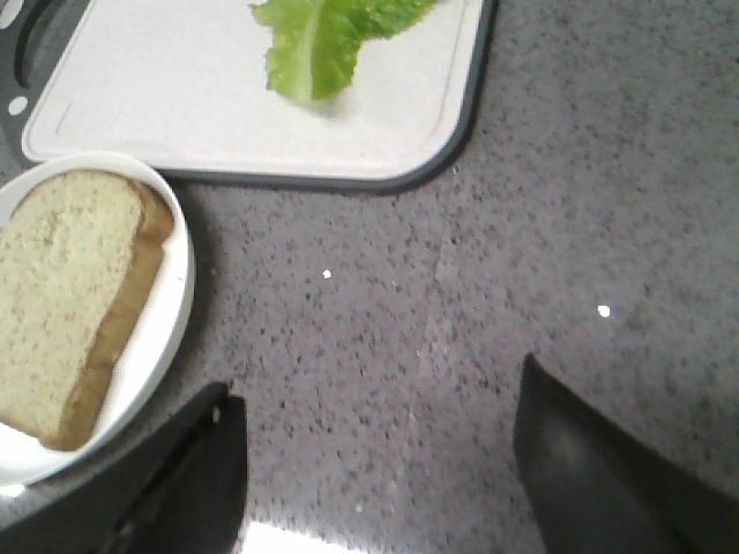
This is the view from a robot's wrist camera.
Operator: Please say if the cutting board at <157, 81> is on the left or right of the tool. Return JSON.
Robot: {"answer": "left"}
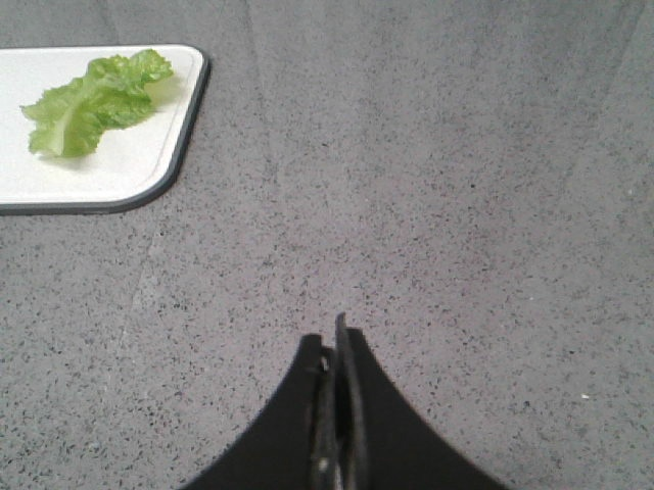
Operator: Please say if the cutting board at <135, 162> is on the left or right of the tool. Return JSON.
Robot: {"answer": "left"}
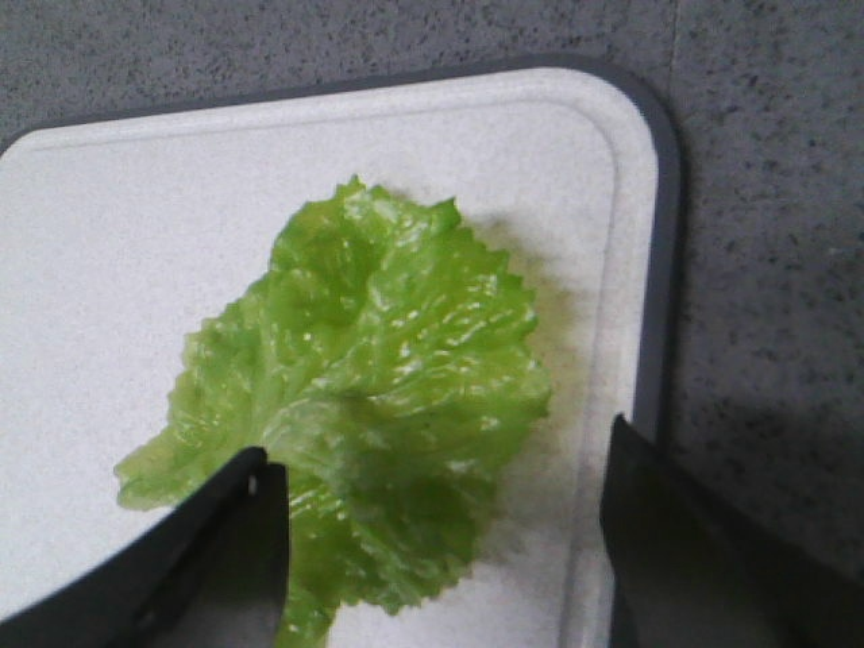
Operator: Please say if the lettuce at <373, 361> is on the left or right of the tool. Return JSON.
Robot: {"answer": "left"}
